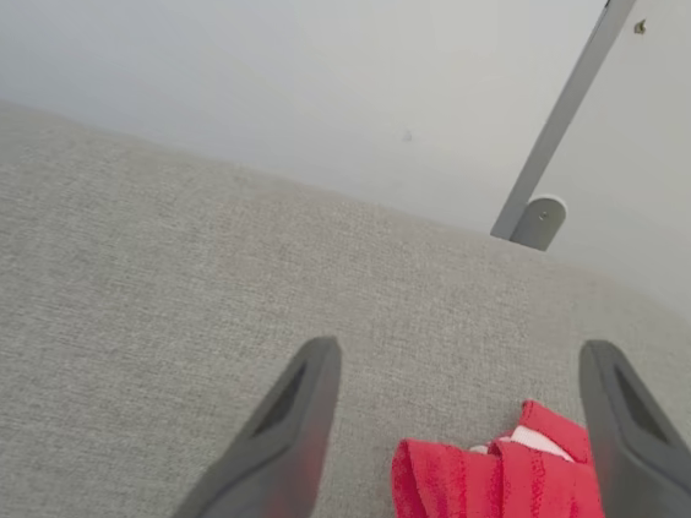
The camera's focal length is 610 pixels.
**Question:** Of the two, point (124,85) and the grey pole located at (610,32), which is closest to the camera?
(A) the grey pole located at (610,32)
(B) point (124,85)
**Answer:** A

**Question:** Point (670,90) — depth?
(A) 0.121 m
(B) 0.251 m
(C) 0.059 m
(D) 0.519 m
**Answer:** D

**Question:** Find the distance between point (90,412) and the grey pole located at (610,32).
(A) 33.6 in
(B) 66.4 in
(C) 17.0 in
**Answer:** C

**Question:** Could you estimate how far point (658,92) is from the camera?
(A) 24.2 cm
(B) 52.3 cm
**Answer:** B

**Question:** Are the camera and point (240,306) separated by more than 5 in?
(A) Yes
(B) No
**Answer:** A

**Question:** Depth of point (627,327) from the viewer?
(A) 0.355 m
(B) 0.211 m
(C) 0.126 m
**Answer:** A

